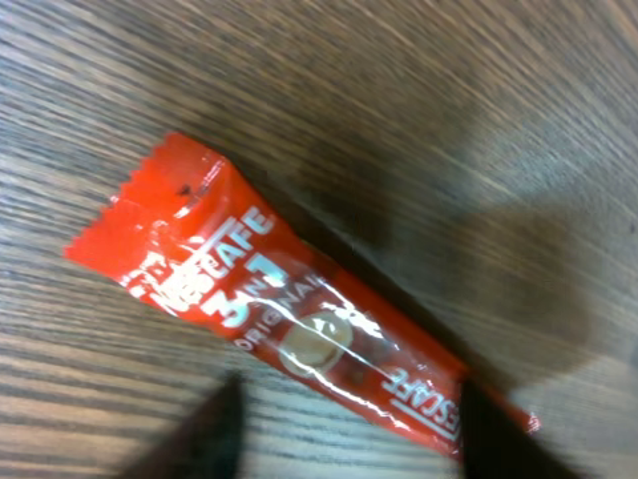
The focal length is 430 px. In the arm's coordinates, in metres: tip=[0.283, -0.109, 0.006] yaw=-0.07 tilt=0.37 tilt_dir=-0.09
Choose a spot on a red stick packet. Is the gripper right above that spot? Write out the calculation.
Red stick packet: pixel (190, 241)
Going straight down, the gripper lands at: (333, 363)
Offset right in the image ≈ -0.027 m
Offset up in the image ≈ 0.037 m
Image right, in the arm's axes = (cos(yaw), sin(yaw)) = (cos(-0.07), sin(-0.07)) = (0.998, -0.070)
Image up, in the arm's axes = (-sin(yaw), cos(yaw)) = (0.070, 0.998)
Move = offset right × image right + offset up × image up = -0.027 × (0.998, -0.070) + 0.037 × (0.070, 0.998) = (-0.024, 0.039) m
Goal = tip + move = (0.283, -0.109) + (-0.024, 0.039) = (0.259, -0.070) m
Distance to move = √((-0.024)² + 0.039²) = 0.046 m
Lined up (within 0.02 m)? 0.046 ≥ 0.02, so no
